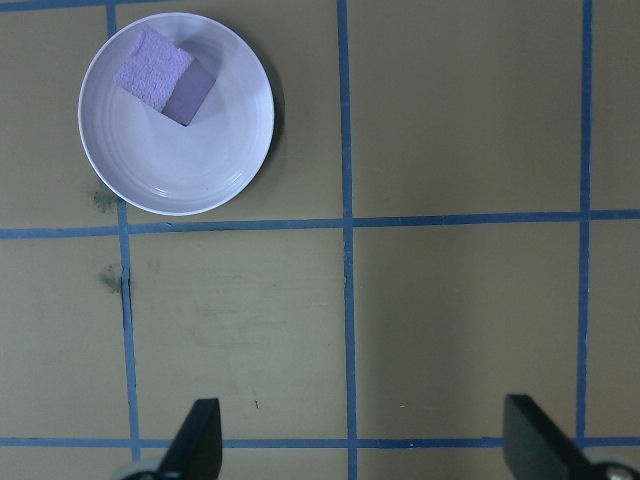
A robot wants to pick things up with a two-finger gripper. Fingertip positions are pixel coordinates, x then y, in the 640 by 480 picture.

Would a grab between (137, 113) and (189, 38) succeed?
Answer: Yes

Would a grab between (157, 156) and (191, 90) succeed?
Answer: No

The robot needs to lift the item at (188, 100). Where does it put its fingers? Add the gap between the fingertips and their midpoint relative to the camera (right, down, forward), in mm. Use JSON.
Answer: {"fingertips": [[144, 111], [189, 45]], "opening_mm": 76, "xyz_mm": [-152, -152, 442]}

